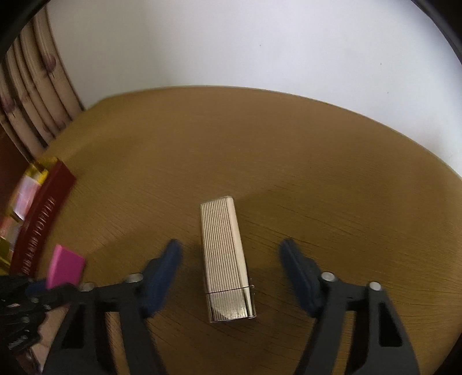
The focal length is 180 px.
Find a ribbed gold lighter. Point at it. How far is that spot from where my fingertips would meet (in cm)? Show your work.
Where the fingertips would meet: at (232, 244), depth ≈ 12.9 cm
Ribbed gold lighter: at (224, 259), depth ≈ 10.7 cm
Ahead = object depth − fingertip depth = 10.7 − 12.9 = -2.2 cm
Right of the fingertips ≈ -0.5 cm
Down from the fingertips ≈ 0.4 cm
Distance = √(ahead² + right² + down²) = √((-2.2)² + (-0.5)² + 0.4²) = 2.3 cm
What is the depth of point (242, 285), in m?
0.10
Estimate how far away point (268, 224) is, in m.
0.13
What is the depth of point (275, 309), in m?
0.10
